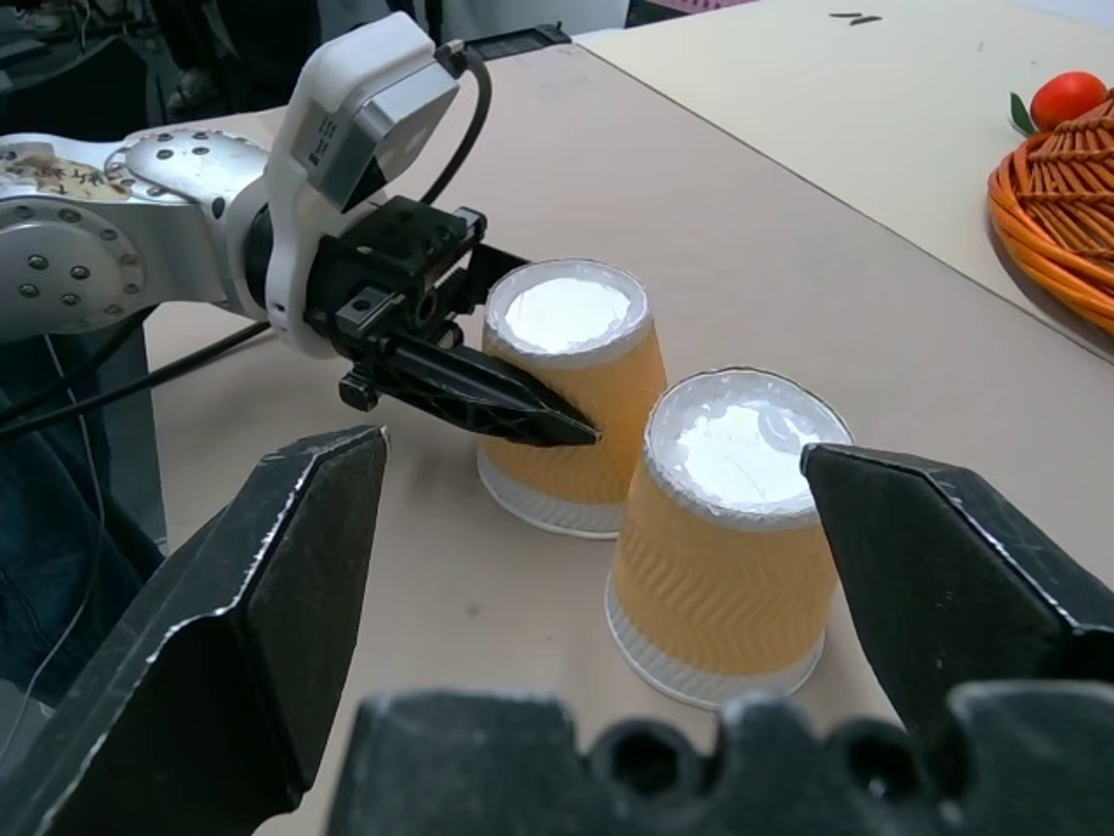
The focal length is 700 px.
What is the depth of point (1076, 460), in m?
0.266
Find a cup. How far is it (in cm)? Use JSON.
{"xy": [721, 584], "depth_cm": 17.8}
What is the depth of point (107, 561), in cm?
67.4
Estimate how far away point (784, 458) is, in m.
0.176
